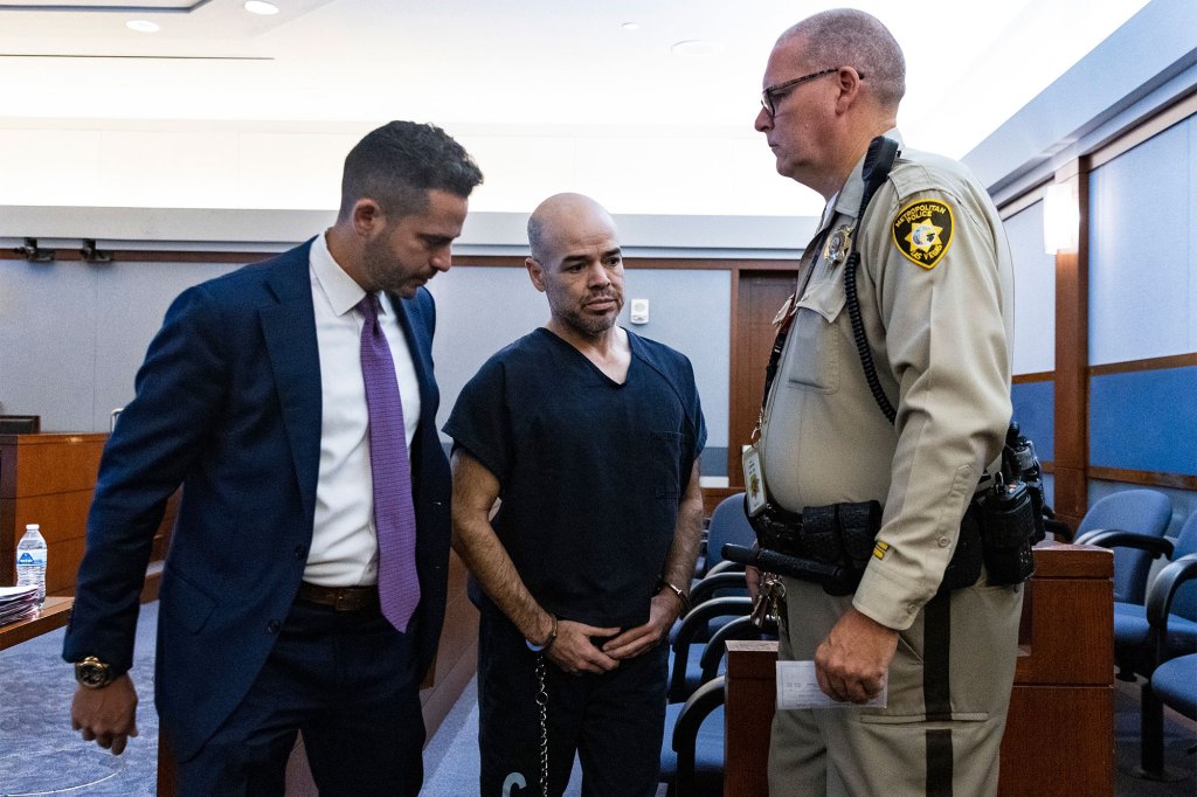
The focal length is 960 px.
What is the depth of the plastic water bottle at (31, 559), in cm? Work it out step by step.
Edges: (29, 524), (39, 605)
Physical span ≈ 23.1 cm
Span in the image = √((39 − 29)² + (605 − 524)²) = 82 px
Distance = focal length × physical span / span in the image = 960 × 23.1 / 82 = 270.4 cm
